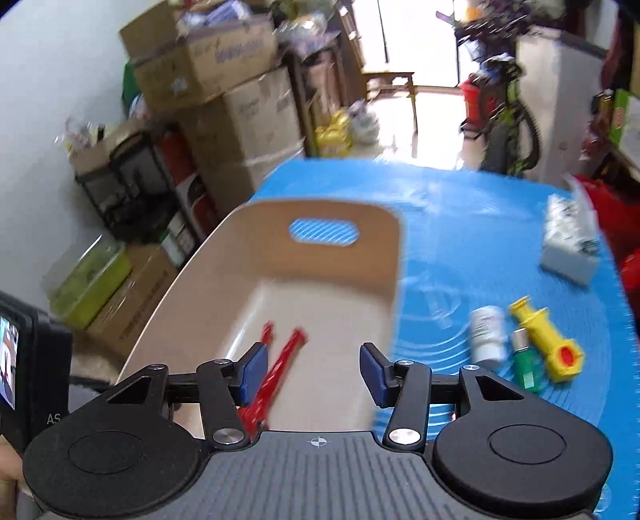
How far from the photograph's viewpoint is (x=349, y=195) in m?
0.513

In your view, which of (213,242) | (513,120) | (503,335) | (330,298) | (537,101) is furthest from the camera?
(537,101)

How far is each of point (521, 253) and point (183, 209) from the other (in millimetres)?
1100

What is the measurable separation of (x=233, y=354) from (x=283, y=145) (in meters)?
0.955

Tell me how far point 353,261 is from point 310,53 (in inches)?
43.96

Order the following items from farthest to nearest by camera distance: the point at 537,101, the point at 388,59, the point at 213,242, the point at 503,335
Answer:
the point at 388,59 → the point at 537,101 → the point at 213,242 → the point at 503,335

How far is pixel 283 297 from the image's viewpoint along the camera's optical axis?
15.01 inches

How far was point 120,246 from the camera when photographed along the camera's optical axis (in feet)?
2.646

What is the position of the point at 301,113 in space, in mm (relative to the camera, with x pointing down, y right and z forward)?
(-722, -76, 1135)

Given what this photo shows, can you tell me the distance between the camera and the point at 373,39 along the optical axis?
6.862 feet

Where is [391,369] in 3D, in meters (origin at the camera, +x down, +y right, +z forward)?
(0.030, 0.025, 0.097)

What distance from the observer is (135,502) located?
3.3cm

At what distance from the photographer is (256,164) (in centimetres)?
95.5

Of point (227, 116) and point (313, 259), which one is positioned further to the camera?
point (227, 116)

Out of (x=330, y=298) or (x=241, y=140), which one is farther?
(x=241, y=140)

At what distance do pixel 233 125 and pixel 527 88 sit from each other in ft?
5.082

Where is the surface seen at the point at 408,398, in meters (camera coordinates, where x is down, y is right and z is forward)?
(0.031, 0.024, 0.073)

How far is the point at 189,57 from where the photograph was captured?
0.571 meters

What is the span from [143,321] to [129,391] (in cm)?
96.2

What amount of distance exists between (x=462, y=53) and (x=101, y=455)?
10.505 feet

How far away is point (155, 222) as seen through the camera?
945 mm

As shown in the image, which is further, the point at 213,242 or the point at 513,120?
the point at 513,120

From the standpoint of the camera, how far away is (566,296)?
29.6 cm
